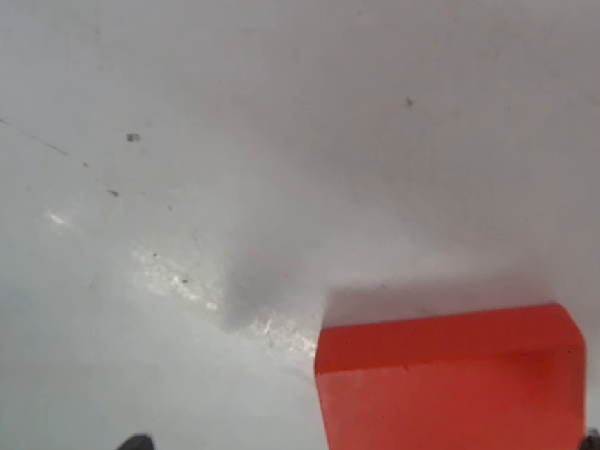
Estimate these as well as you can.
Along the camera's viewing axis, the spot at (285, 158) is 10.5 centimetres out.
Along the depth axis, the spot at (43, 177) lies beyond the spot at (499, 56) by 2.6 centimetres.
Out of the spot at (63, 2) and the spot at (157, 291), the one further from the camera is the spot at (157, 291).
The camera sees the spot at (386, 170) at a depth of 10.2 centimetres.
